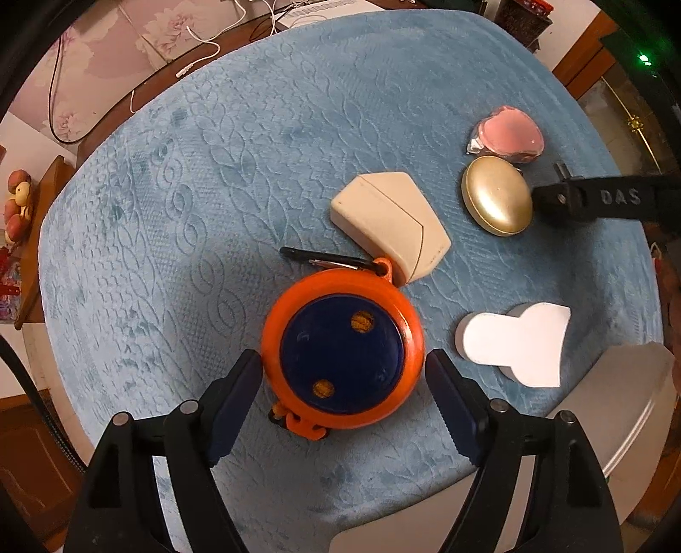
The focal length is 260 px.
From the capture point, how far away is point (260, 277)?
0.464 ft

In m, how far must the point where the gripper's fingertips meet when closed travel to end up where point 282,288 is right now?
0.05

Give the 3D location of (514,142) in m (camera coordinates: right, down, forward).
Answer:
(0.121, -0.100, 0.134)

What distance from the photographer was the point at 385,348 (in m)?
0.11

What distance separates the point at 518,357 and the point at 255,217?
173mm

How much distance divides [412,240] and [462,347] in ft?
0.20

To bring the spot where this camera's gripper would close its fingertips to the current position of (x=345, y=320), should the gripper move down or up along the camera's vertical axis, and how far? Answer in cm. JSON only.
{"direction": "up", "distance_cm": 2.0}

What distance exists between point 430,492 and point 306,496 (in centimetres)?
8.5

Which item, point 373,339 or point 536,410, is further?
point 536,410

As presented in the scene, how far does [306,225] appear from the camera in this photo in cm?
14.3

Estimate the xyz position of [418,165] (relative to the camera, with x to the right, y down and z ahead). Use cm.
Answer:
(4.8, -7.5, 14.7)

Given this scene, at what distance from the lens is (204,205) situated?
0.473ft

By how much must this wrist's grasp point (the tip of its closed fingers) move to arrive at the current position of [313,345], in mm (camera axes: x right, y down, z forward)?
(-11, -9, -23)

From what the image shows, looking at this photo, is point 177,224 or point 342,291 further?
point 177,224

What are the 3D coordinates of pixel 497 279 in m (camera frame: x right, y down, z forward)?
(0.096, -0.003, 0.142)

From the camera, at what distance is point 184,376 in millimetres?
136

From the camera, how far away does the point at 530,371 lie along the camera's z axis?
11.9 centimetres

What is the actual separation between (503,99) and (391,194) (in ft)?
0.55

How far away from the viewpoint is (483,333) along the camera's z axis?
0.12m

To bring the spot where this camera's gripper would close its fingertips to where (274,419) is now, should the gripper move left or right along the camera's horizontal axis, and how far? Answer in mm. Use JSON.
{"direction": "left", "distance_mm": 36}

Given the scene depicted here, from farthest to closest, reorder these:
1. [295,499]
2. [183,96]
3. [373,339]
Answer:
1. [183,96]
2. [295,499]
3. [373,339]

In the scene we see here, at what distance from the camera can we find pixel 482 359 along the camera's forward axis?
4.82 inches

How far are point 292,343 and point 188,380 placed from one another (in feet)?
0.29

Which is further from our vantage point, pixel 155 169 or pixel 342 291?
pixel 155 169

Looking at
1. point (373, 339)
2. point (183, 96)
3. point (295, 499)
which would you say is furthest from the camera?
point (183, 96)

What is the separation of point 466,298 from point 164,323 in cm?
18.7

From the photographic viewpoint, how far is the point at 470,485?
0.389 ft
